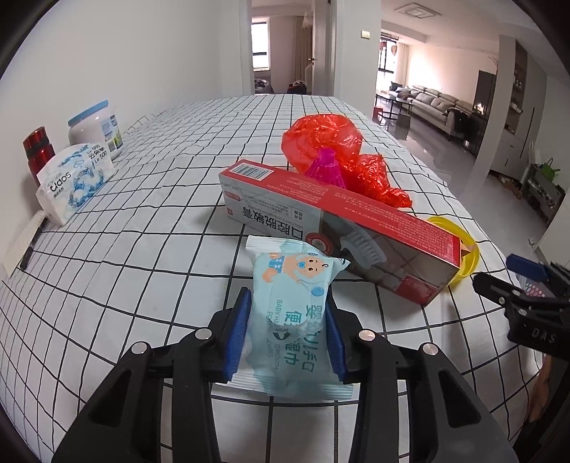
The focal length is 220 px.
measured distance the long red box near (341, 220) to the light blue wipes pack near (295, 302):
7 cm
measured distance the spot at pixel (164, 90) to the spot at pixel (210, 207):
104 cm
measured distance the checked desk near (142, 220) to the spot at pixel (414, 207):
34 cm
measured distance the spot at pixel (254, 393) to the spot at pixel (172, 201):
24 cm
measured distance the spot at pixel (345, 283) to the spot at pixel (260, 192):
10 cm
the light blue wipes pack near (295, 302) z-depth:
10 cm
